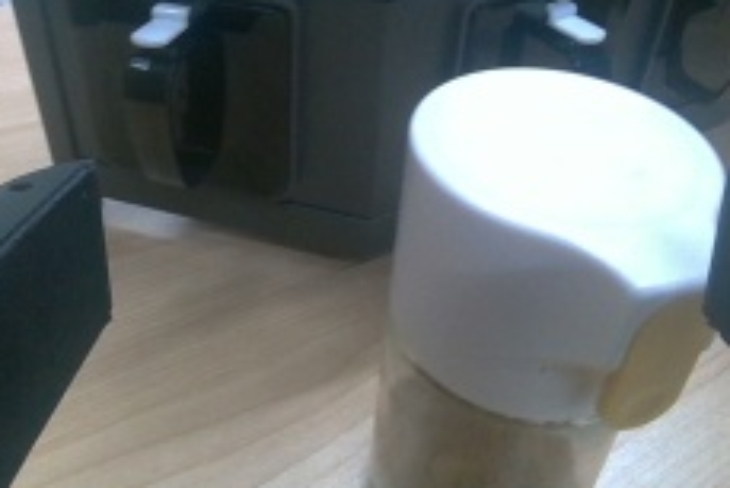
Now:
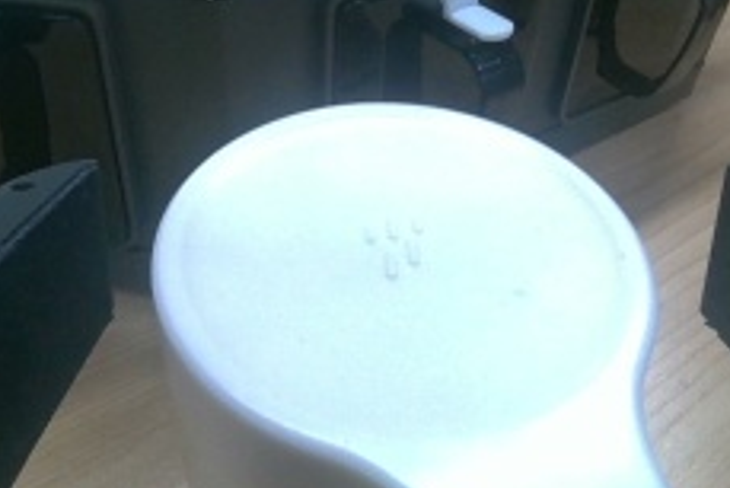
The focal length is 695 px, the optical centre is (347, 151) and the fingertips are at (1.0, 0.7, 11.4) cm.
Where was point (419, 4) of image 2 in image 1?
[527, 15]
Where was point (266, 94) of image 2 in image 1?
[410, 78]
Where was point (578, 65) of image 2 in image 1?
[651, 76]
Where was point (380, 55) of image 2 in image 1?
[496, 53]
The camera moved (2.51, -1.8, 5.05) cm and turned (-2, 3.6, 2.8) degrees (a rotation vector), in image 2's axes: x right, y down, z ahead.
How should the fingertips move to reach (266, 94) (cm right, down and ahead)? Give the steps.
Match in image 1: (410, 78)
Lens distortion: small
Without the rotation = (410, 78) rotated by (2, -3.6, -2.8) degrees = (362, 52)
Shift in x = 362 - 266 = 96 px
Pixels from centre = 362 - 347 = 15 px
Depth = (focal length * move right - pixels from centre * move ahead) / shift = (695 * 2.51 - 15 * 5.05) / 96 = (1744.45 - 75.75) / 96 = 1668.7 / 96 = 17.4 cm
Right of the camera = (x - centre x) * depth / focal length = (266 - 347) * 17.4 / 695 = -2.0 cm
Down from the camera = (y - centre y) * depth / focal length = (94 - 151) * 17.4 / 695 = -1.4 cm
From the fingertips = (right, down, depth) - fingertips = (-2.0, -1.4, 17.4) - (1.0, 0.7, 11.4) = (-3.0, -2.1, 6.0) cm
Between the fingers? no
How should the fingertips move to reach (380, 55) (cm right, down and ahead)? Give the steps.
Match in image 1: (496, 53)
Lens distortion: small
Without the rotation = (496, 53) rotated by (2, -3.6, -2.8) degrees = (446, 23)
Shift in x = 446 - 380 = 66 px
Pixels from centre = 446 - 347 = 99 px
Depth = (focal length * move right - pixels from centre * move ahead) / shift = (695 * 2.51 - 99 * 5.05) / 66 = (1744.45 - 499.95) / 66 = 1244.5 / 66 = 18.9 cm
Right of the camera = (x - centre x) * depth / focal length = (380 - 347) * 18.9 / 695 = 0.9 cm
Down from the camera = (y - centre y) * depth / focal length = (55 - 151) * 18.9 / 695 = -2.6 cm
From the fingertips = (right, down, depth) - fingertips = (0.9, -2.6, 18.9) - (1.0, 0.7, 11.4) = (-0.1, -3.3, 7.5) cm
Between the fingers? no
